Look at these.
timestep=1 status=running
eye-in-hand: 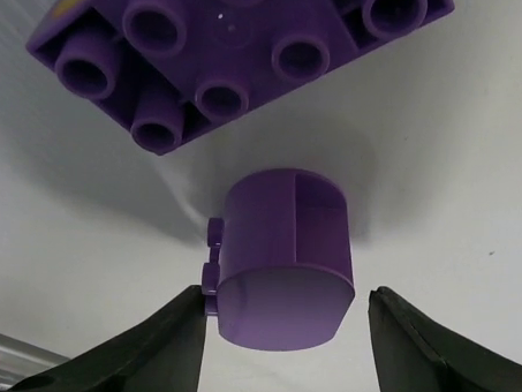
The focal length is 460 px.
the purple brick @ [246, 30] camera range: 7.3 centimetres
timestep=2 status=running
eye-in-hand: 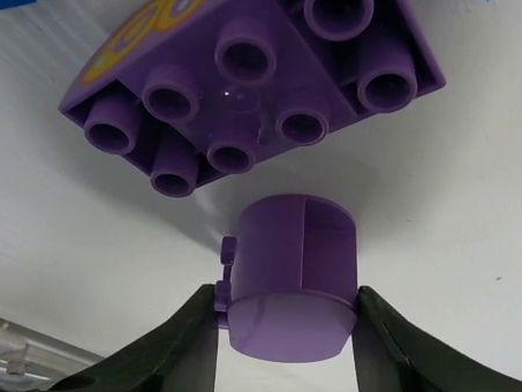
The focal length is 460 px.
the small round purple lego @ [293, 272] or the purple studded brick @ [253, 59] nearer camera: The purple studded brick
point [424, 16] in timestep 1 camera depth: 6.7 centimetres
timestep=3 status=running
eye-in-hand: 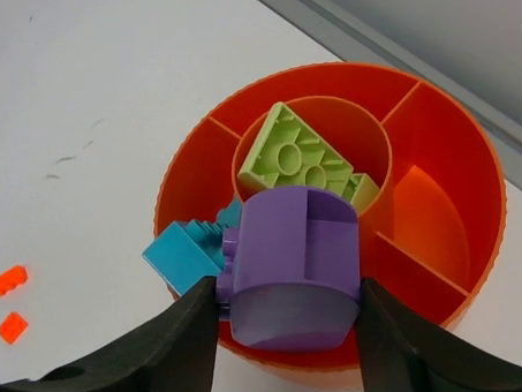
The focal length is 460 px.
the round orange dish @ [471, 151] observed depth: 20.0 centimetres
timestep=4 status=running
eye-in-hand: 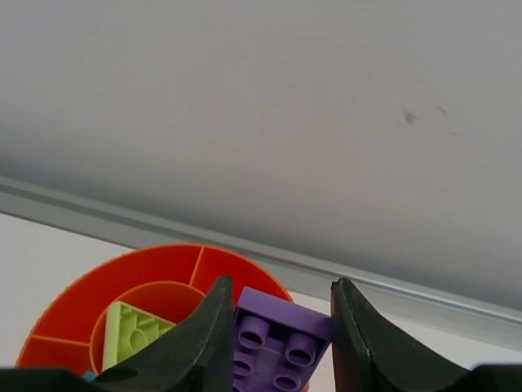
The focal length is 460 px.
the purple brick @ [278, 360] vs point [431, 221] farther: Point [431, 221]
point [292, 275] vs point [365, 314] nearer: Point [365, 314]
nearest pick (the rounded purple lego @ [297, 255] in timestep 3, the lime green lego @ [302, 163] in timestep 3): The rounded purple lego
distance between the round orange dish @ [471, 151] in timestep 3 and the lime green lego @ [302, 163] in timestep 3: 8.0 centimetres
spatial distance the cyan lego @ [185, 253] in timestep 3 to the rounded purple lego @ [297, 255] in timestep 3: 6.2 centimetres
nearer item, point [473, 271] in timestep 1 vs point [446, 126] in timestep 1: Point [446, 126] in timestep 1
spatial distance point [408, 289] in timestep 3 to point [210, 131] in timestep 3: 12.2 centimetres
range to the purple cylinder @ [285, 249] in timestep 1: 11.3 centimetres
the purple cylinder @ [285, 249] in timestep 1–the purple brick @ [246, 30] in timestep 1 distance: 5.7 centimetres
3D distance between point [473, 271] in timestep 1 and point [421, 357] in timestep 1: 9.8 centimetres
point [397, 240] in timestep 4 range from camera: 37.9 centimetres
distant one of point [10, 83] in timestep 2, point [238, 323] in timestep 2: Point [238, 323] in timestep 2
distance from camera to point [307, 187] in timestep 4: 37.5 centimetres
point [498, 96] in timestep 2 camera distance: 9.6 centimetres
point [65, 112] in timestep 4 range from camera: 39.6 centimetres
